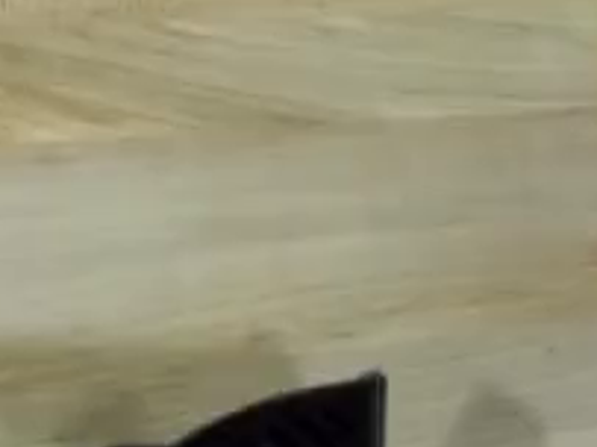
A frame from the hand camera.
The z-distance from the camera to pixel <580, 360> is 44.0 centimetres.
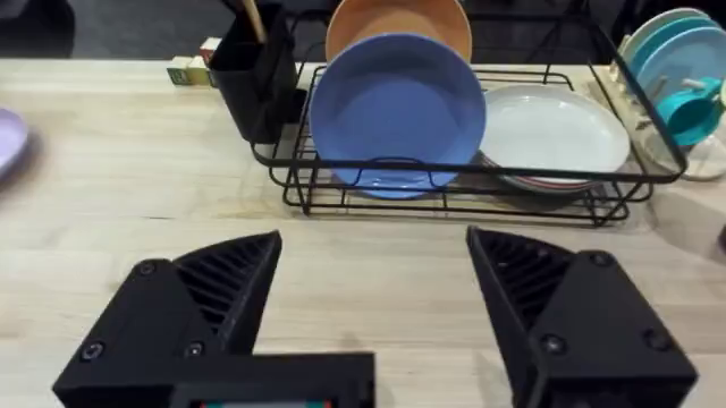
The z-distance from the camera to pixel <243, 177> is 49.3 centimetres.
